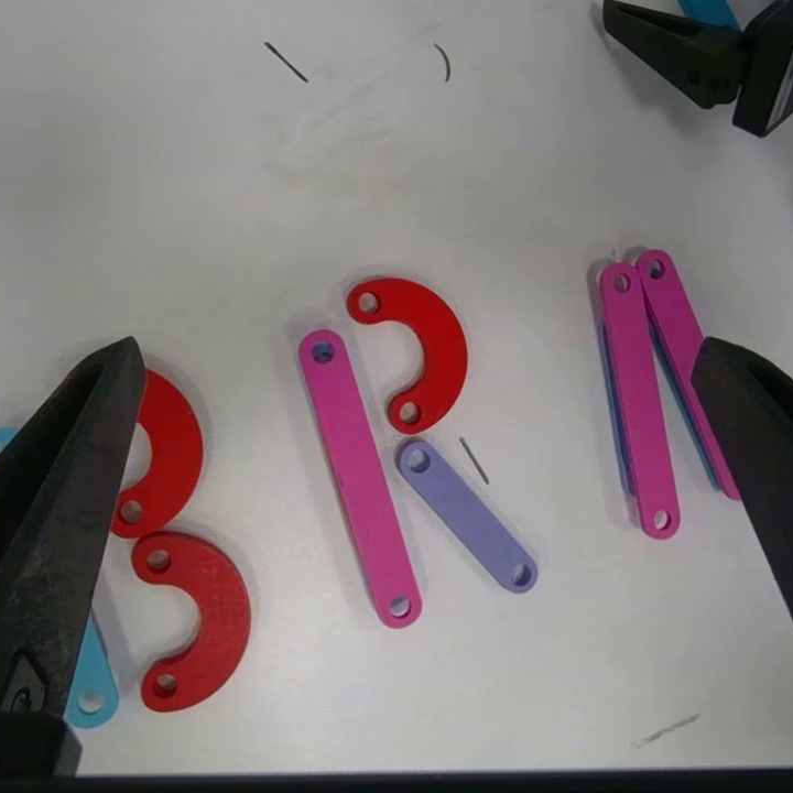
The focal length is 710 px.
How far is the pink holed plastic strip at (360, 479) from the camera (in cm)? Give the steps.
True size ≈ 13.2 cm
Edges: (315, 331), (405, 626)
Size in the image = √((405 − 315)² + (626 − 331)²) = 308 px
Distance from the camera = focal length × true size ÷ size in the image = 710 × 13.2 ÷ 308 = 30.4 cm
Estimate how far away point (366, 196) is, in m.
0.310
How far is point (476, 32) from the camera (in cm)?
32.3
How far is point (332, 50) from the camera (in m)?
0.307
